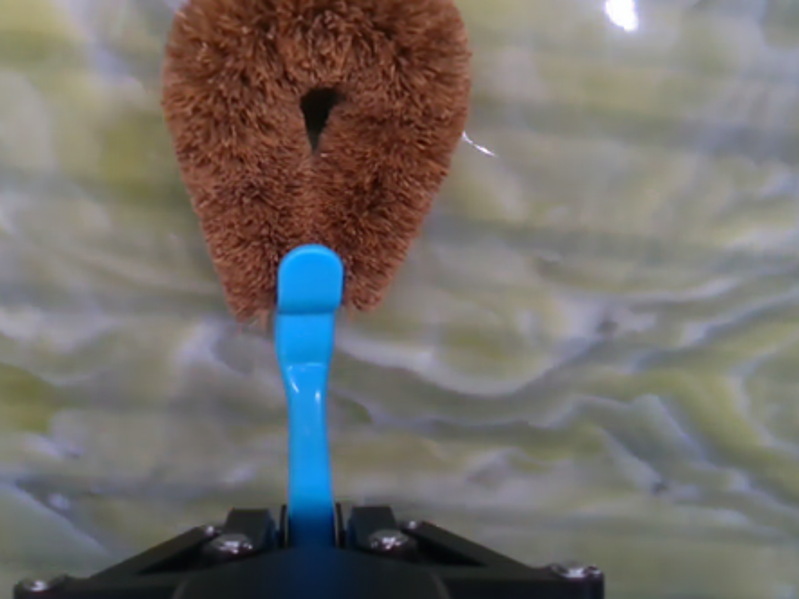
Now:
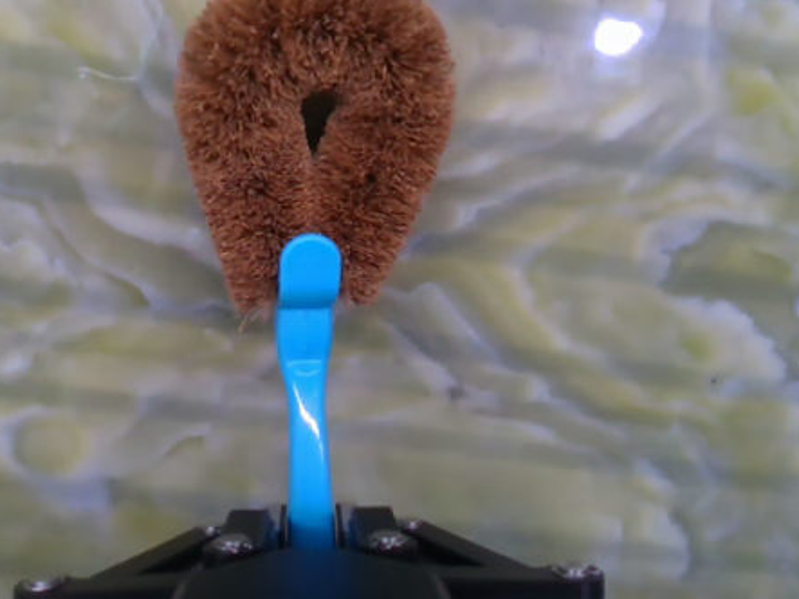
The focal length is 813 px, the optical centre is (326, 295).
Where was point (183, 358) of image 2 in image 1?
[398, 465]
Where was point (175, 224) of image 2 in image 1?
[404, 350]
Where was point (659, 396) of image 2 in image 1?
out of view
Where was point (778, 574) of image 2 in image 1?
out of view
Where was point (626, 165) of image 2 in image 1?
out of view
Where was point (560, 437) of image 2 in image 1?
[750, 521]
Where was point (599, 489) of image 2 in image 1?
[779, 562]
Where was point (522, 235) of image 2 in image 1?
[744, 350]
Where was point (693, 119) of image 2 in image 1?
out of view
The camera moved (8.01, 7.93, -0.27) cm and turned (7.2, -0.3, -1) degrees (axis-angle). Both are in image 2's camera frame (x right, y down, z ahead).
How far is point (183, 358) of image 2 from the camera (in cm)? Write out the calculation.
Match in image 1: (398, 465)
Lens distortion: small
Corrected for the turn = (398, 465) rotated by (-7.2, 0.3, 1) degrees = (401, 577)
Disparity in y = 577 − 358 = 219 px
Pixels from centre = 577 − 295 = 282 px
Depth = (focal length × move down − pixels from centre × move ahead) / disparity = (813 × 7.93 − 282 × (-0.27)) / 219 = (6447.09 − (-76.14)) / 219 = 6523.23 / 219 = 29.8 cm
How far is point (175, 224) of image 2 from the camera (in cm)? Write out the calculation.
Match in image 1: (404, 350)
Lens distortion: small
Corrected for the turn = (404, 350) rotated by (-7.2, 0.3, 1) degrees = (408, 456)
Disparity in x = 408 − 175 = 233 px
Pixels from centre = 408 − 326 = 82 px
Depth = (focal length × move right − pixels from centre × move ahead) / disparity = (813 × 8.01 − 82 × (-0.27)) / 233 = (6512.13 − (-22.14)) / 233 = 6534.27 / 233 = 28.0 cm
